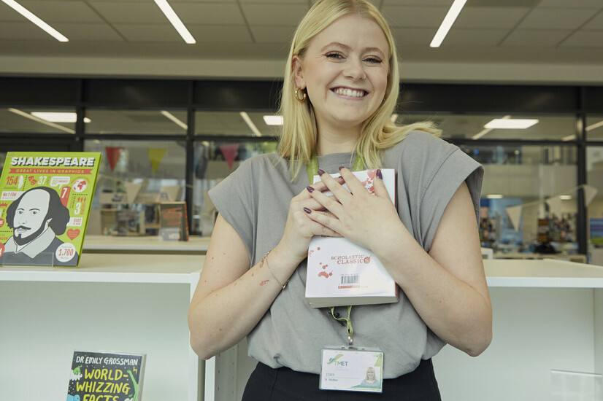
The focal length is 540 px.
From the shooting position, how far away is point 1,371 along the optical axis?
167 cm

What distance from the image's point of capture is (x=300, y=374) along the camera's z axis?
2.99ft

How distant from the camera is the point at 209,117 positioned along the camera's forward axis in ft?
21.2

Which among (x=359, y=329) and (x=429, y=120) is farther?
(x=429, y=120)

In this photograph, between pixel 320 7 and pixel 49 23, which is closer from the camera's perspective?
pixel 320 7

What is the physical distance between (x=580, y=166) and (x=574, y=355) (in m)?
5.31

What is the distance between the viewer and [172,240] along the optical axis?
12.6ft

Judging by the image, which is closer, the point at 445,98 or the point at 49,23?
the point at 49,23

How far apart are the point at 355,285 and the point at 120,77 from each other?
246 inches

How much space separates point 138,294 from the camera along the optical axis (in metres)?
1.62

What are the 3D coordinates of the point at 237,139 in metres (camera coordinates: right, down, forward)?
(-0.75, -0.73, 6.43)

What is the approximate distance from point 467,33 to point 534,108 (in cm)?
160

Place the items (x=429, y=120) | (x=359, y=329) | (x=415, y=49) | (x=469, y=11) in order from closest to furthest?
(x=359, y=329)
(x=429, y=120)
(x=469, y=11)
(x=415, y=49)

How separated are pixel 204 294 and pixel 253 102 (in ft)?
18.5

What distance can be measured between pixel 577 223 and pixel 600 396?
5.33 metres

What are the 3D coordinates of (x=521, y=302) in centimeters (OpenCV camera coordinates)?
(66, 31, 159)

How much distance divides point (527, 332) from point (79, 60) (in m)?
6.12

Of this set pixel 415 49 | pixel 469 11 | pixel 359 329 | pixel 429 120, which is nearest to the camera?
pixel 359 329

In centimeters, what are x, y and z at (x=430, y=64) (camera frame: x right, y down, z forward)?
(152, -160, 622)

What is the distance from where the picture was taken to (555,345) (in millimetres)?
1568

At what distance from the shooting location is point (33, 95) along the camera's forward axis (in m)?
6.57

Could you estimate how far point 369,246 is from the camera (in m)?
0.81

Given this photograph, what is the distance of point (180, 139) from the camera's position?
21.2 ft
